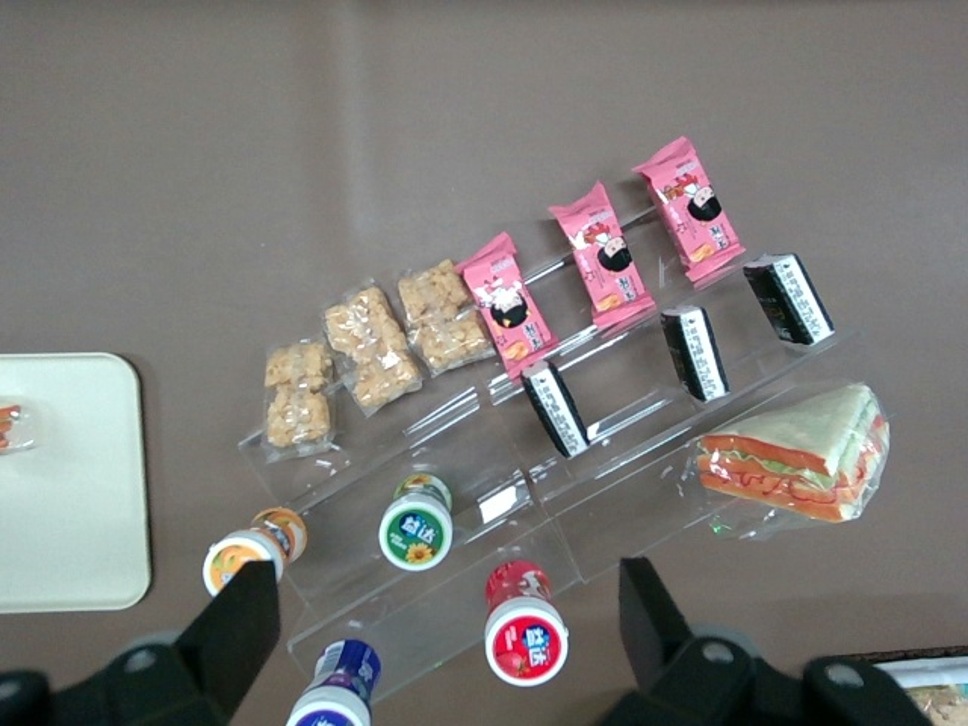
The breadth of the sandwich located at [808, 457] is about 0.125 metres.
